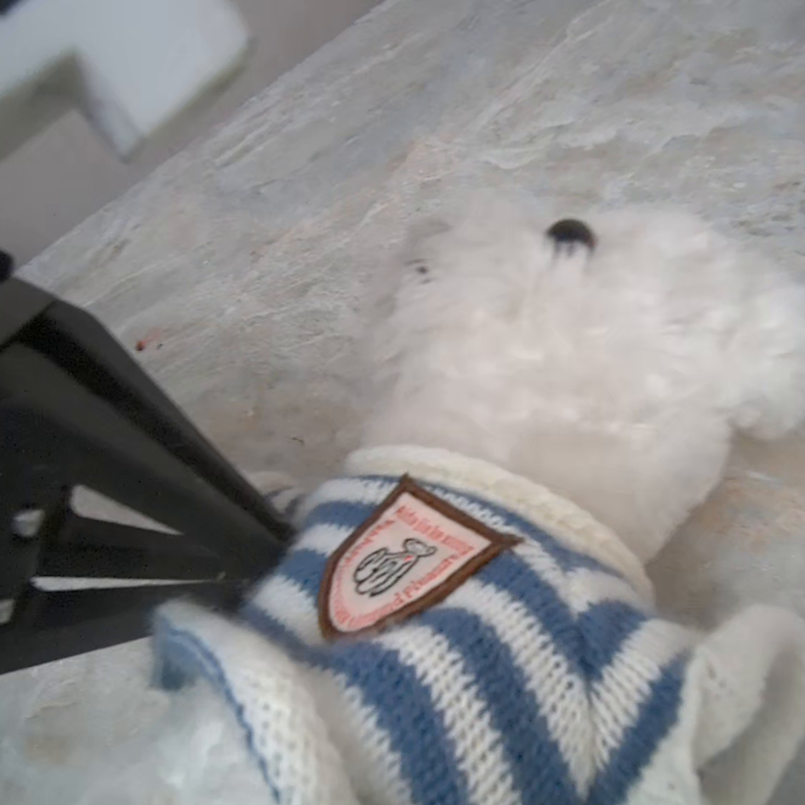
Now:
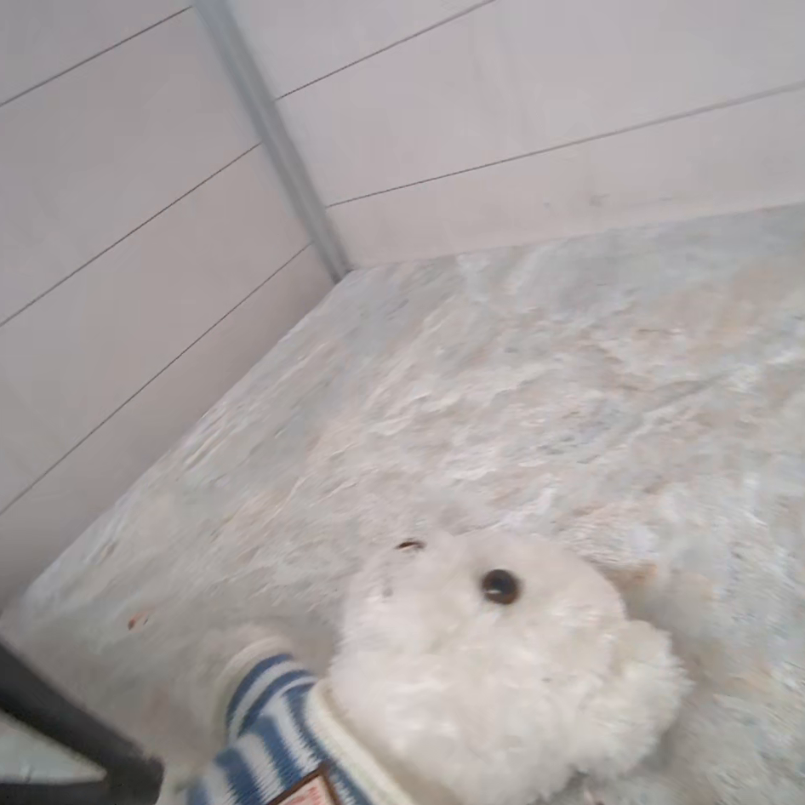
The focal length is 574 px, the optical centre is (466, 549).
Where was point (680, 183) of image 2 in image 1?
out of view
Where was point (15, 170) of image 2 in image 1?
out of view
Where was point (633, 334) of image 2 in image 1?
out of view
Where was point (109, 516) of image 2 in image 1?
[117, 207]
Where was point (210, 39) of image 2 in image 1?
out of view
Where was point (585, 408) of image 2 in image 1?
out of view
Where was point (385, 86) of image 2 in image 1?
out of view
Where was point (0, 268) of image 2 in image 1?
out of view
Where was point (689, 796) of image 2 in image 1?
out of view
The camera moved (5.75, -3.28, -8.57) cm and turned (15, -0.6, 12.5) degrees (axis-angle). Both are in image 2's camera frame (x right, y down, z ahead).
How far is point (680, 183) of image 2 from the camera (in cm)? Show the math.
In image 1: out of view, so can't triangulate
Depth: about 54.5 cm
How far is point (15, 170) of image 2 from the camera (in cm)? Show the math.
In image 1: out of view, so can't triangulate
Depth: about 56.3 cm
